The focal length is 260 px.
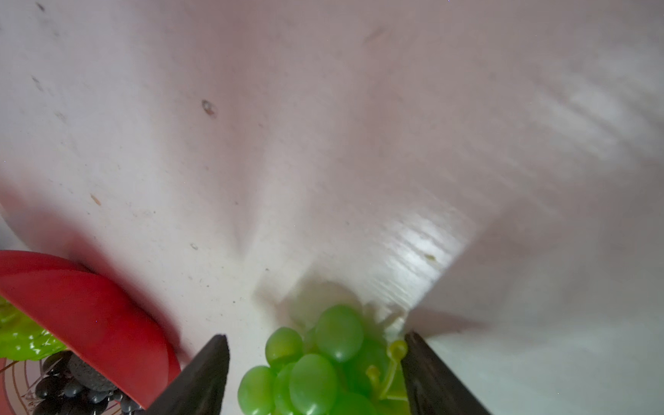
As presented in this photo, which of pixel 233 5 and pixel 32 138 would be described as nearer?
pixel 233 5

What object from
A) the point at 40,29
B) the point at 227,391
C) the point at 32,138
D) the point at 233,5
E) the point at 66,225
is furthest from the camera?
the point at 227,391

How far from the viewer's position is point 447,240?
72mm

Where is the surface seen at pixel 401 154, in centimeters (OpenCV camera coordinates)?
(1.7, -1.2, 6.4)

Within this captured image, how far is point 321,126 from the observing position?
0.067m

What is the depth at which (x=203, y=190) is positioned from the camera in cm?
10.0

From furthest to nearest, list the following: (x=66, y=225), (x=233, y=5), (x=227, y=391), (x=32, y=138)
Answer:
(x=227, y=391) → (x=66, y=225) → (x=32, y=138) → (x=233, y=5)

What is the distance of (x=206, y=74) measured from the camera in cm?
7.0

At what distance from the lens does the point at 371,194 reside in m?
0.073

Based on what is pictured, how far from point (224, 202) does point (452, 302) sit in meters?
0.088

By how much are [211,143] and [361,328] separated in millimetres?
84

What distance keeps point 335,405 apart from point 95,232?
19.6cm

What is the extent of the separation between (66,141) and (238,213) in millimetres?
105

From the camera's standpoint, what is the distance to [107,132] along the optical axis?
0.337 feet

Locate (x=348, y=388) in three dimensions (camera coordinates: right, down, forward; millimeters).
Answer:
(6, 63, 97)

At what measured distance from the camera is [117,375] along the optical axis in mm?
166

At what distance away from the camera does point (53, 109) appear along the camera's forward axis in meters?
0.109

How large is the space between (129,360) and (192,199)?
15.8 centimetres

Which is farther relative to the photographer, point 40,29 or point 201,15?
point 40,29

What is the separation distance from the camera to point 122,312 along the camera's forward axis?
0.669ft

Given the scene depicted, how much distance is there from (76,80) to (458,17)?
0.430ft

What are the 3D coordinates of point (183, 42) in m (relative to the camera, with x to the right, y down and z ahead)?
(-0.041, -0.043, 0.068)

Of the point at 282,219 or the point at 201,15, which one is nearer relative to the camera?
the point at 201,15
